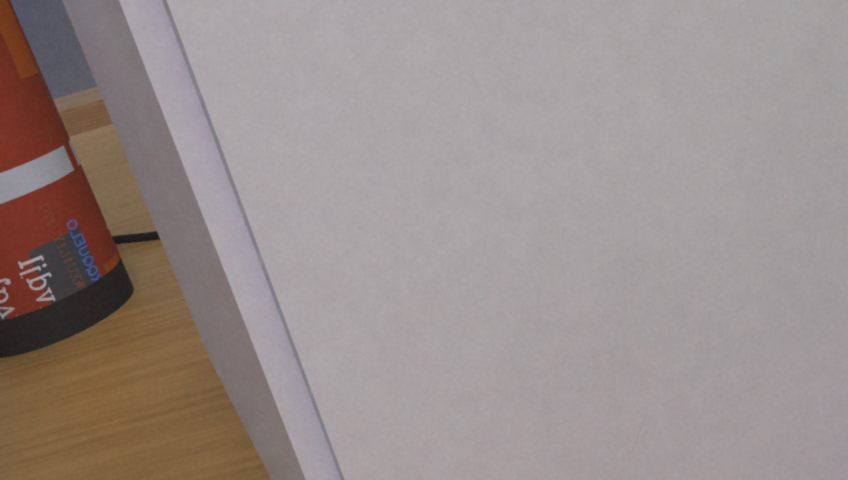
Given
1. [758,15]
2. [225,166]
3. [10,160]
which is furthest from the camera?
[10,160]

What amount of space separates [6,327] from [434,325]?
0.890 ft

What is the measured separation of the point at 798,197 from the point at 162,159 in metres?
0.092

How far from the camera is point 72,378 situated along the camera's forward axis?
0.296m

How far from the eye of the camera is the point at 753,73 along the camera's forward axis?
0.395 feet

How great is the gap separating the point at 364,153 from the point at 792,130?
6.5 centimetres

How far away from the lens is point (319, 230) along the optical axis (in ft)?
0.330

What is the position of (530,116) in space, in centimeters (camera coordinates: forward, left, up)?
(10.8, -1.3, 1.5)

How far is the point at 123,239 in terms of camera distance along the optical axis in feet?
1.444

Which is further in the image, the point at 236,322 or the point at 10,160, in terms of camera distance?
the point at 10,160

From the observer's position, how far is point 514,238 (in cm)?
11.1

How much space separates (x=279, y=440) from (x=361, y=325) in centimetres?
3.2

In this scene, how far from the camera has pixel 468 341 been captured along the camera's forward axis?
11.2cm

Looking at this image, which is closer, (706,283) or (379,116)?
(379,116)

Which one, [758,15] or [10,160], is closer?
[758,15]

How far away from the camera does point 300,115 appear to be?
97 millimetres

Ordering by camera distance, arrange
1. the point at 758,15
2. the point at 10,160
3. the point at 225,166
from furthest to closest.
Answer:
1. the point at 10,160
2. the point at 758,15
3. the point at 225,166

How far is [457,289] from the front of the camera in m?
0.109

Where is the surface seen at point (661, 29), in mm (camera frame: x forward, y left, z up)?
(113, -31, 27)

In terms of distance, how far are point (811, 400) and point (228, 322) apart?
92 millimetres

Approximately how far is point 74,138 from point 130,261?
0.542 m

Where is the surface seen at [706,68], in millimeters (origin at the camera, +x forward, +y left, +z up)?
(117, -38, 23)

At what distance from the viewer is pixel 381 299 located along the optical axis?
0.346ft
